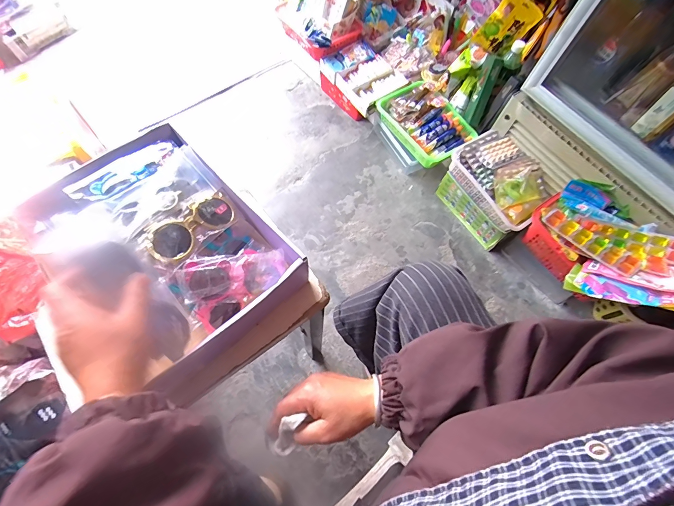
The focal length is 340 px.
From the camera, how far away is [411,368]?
1.160ft

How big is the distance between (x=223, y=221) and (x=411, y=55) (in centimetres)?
97.7

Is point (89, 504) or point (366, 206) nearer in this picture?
point (89, 504)

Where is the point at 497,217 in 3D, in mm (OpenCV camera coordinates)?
(421, -93, 900)

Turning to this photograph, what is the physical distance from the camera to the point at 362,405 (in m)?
0.380

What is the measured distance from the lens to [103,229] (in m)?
0.410

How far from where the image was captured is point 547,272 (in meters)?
0.914

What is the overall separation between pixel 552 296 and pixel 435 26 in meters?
0.910

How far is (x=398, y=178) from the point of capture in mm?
1087

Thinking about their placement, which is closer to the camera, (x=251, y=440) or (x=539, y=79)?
(x=251, y=440)

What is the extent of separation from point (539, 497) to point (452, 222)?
3.050ft

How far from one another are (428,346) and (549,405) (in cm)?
13.2

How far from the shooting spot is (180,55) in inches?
46.82

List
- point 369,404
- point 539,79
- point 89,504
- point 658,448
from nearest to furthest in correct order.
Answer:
point 658,448, point 89,504, point 369,404, point 539,79

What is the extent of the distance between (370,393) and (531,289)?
757 millimetres

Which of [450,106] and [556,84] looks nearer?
[556,84]

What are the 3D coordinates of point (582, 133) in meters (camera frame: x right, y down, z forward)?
(0.583, -0.284, 0.819)

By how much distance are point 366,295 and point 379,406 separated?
0.250 meters

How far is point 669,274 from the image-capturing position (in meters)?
0.715

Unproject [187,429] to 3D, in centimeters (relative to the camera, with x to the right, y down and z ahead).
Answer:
(-11.9, 14.1, 27.5)

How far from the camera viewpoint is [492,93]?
3.055 feet

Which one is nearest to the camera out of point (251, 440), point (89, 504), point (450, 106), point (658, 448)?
point (658, 448)

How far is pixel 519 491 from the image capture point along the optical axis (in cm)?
18.1
